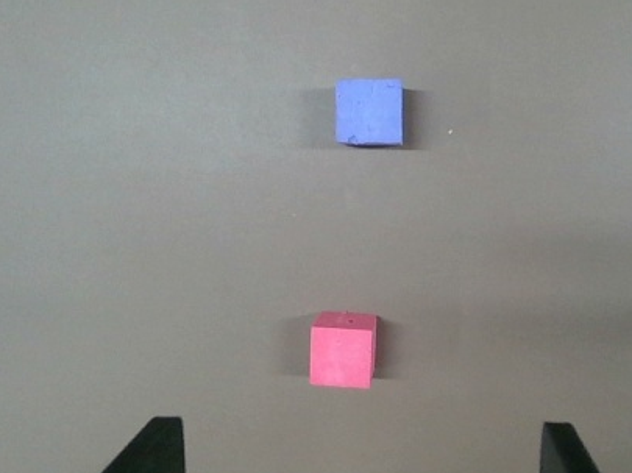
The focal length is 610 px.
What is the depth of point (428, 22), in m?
0.612
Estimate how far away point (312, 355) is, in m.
0.591
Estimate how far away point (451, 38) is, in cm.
61.3
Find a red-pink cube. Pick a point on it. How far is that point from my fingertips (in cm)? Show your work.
Where the fingertips would meet: at (363, 457), depth ≈ 16.4 cm
Red-pink cube: at (345, 352), depth ≈ 58.9 cm
Forward = object depth − fingertip depth = 58.9 − 16.4 = 42.5 cm
Right of the fingertips ≈ -4.4 cm
Down from the fingertips ≈ 5.8 cm
Total distance = √(forward² + right² + down²) = √(42.5² + (-4.4)² + 5.8²) = 43.1 cm
